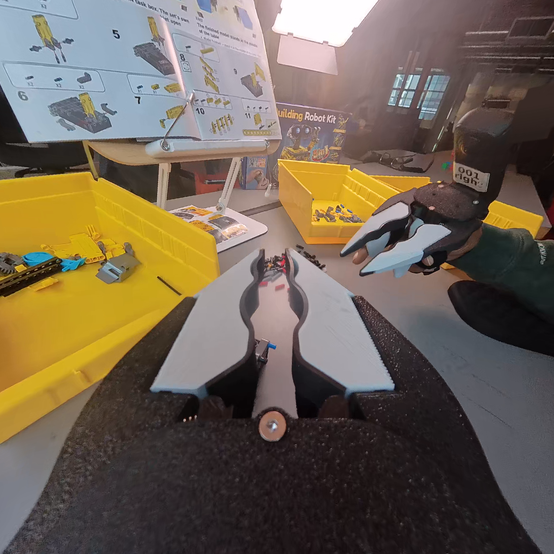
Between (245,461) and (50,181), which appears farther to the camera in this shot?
(50,181)

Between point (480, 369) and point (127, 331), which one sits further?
point (480, 369)

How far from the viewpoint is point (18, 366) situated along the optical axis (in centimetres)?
21.6

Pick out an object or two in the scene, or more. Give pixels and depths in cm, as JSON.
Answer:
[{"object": "instruction booklet", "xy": [133, 64], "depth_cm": 26.1}, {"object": "large yellow bin", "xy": [185, 238], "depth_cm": 27.2}, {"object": "blue pin", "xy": [273, 347], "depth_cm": 23.2}]

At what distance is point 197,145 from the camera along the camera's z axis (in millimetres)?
315

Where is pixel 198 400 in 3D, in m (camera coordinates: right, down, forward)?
(-0.021, 0.032, 0.063)

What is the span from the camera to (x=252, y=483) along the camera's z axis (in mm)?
44

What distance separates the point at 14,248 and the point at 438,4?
596.2 cm

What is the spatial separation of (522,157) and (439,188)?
331.9cm

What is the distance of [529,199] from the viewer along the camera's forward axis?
2.698 ft

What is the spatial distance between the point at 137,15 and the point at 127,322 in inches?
13.15

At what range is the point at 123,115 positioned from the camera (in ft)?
0.853

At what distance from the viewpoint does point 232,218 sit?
528 mm

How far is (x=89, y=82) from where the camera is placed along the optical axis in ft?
0.787

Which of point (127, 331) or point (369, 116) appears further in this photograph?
point (369, 116)

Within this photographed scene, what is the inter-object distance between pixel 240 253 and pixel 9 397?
31.3 cm

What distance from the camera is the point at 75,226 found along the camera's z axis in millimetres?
373

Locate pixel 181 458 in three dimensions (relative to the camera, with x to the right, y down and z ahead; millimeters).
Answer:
(-19, 36, 47)
